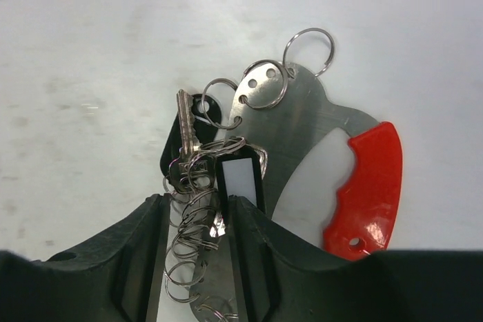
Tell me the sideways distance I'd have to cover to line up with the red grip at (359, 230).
right: 7.9cm
